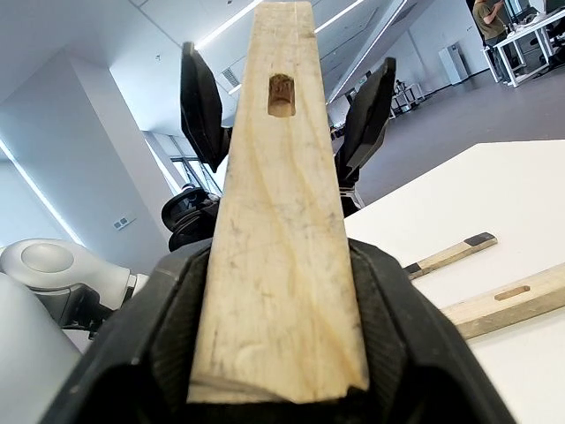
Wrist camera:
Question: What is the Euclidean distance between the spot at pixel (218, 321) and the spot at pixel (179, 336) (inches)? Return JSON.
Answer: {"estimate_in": 0.4}

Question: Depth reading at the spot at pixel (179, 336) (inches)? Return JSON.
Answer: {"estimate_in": 2.4}

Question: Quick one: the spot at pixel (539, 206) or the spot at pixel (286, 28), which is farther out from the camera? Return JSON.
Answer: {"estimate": "spot at pixel (539, 206)"}

